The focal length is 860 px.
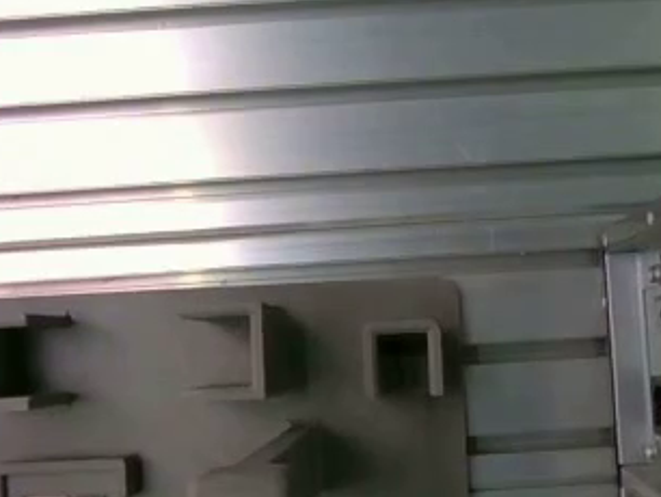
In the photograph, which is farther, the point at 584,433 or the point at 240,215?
the point at 240,215

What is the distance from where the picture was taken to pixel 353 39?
0.394 m

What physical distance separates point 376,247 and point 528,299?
0.233 feet

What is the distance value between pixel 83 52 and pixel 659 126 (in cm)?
26.3

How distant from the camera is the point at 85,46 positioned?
0.407m

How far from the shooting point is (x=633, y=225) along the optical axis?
315 mm

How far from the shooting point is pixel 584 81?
381 millimetres

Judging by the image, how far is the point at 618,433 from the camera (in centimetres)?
35.4

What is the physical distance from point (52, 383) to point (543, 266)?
8.77 inches

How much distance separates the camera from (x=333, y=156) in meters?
0.389

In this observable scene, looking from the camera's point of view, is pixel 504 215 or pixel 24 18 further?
pixel 24 18

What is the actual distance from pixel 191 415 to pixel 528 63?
8.53 inches

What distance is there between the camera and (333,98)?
39.3 cm

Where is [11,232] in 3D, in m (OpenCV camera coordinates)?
(-0.142, -0.007, 0.402)

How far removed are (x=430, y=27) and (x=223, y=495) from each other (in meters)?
0.242

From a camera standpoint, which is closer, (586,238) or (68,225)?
(586,238)

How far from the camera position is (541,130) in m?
0.380

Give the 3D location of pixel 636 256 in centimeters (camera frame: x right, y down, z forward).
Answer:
(13.2, 0.3, 35.8)

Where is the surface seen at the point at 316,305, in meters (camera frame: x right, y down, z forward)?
(-0.005, 0.025, 0.378)

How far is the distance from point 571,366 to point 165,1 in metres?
0.247

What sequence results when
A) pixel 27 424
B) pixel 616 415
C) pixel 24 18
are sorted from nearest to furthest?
pixel 616 415, pixel 27 424, pixel 24 18

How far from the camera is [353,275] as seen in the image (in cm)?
38.3

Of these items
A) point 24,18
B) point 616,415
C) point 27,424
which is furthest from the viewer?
point 24,18
